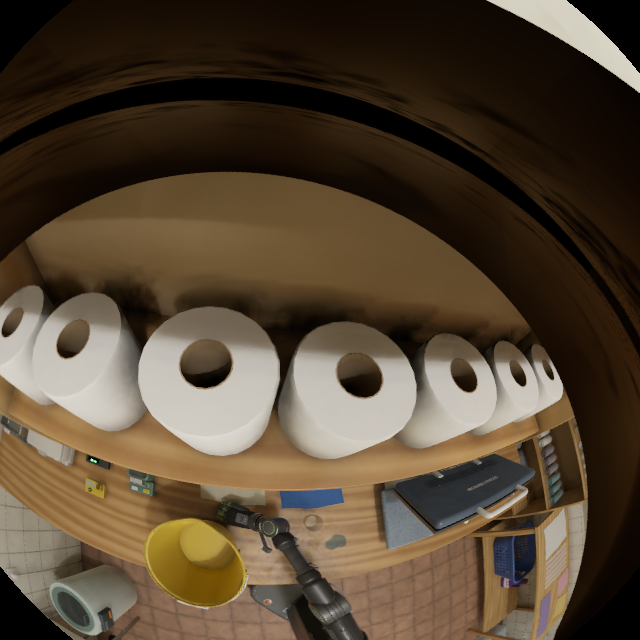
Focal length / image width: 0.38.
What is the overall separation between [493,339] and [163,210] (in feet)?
1.78

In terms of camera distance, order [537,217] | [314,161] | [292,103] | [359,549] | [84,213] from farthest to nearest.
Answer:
[359,549] → [537,217] → [84,213] → [292,103] → [314,161]

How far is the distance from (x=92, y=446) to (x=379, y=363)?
31.5 centimetres

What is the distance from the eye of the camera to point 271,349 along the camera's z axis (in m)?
0.18

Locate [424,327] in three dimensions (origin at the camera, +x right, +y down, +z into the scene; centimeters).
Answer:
(15.5, 1.1, 33.9)

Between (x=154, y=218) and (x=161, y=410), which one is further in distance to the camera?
(x=154, y=218)

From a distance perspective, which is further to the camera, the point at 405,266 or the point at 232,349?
the point at 405,266

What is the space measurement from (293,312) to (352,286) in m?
0.08

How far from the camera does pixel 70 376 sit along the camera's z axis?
0.374ft

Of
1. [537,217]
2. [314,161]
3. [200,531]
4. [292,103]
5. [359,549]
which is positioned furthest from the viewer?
[359,549]

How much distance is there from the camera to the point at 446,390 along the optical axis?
20.1cm

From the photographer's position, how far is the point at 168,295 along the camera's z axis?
256 millimetres

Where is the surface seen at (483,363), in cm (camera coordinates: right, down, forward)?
(19.2, 5.1, 23.8)

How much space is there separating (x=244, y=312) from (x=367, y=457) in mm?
225

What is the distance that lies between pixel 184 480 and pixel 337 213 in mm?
289

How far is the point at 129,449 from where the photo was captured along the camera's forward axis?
0.561ft

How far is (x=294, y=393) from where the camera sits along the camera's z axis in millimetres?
169

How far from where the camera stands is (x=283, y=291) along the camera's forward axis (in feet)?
0.88

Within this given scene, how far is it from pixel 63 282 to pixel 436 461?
0.57 metres

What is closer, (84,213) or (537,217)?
(84,213)

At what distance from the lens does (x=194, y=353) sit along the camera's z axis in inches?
6.95

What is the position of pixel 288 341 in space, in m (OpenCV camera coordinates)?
(-0.040, 0.028, 0.310)

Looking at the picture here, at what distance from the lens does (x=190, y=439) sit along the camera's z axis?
132 millimetres
